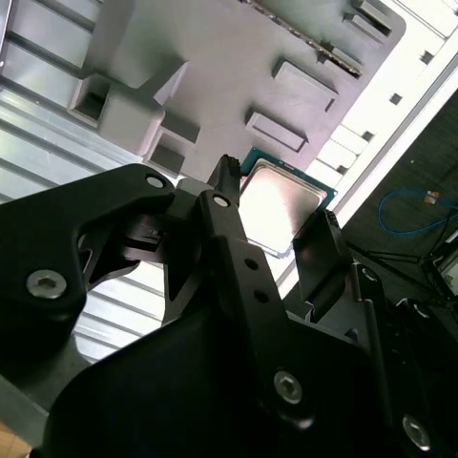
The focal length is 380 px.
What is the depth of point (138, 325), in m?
0.49
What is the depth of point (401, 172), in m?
1.29
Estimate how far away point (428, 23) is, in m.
0.30
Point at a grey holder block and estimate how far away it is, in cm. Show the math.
Location: (288, 75)
Endpoints: (277, 69), (332, 103)
Size in pixels = sqrt((332 - 277)^2 + (103 - 69)^2) = 65 px
Real size ≈ 5.6 cm
Depth = focal length * real size / size in pixels = 380 * 5.6 / 65 = 32.7 cm
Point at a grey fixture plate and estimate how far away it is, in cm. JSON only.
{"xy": [235, 48], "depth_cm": 30.8}
